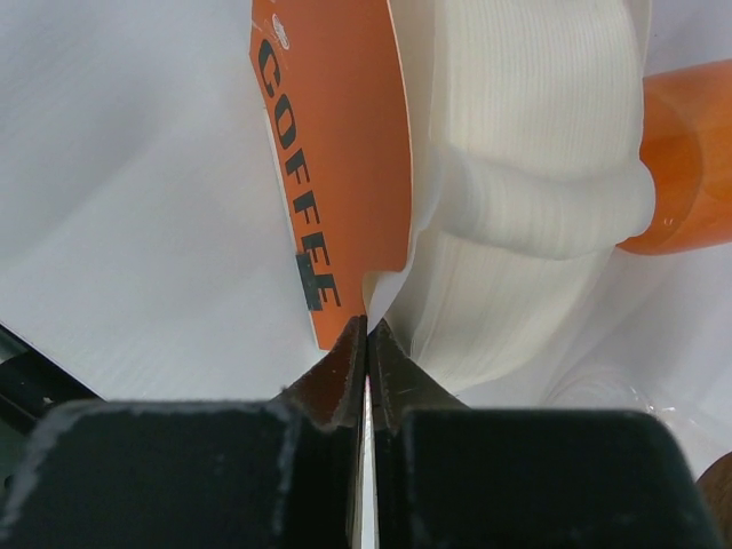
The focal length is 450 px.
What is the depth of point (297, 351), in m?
0.19
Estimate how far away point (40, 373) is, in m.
0.17
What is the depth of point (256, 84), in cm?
18.2
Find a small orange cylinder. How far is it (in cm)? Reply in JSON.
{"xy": [687, 126], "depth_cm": 17.6}
